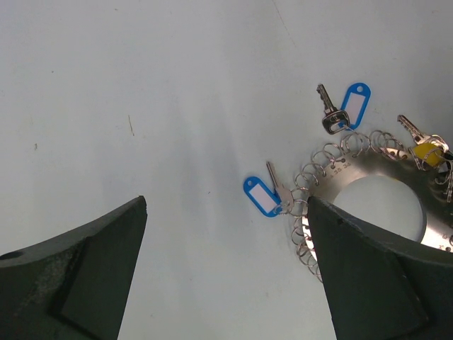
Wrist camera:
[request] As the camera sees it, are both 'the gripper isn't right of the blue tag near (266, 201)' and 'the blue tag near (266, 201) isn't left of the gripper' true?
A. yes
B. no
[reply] A
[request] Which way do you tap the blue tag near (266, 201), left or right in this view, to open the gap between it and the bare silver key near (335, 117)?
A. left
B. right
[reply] A
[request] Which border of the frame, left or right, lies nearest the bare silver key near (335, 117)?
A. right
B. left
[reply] A
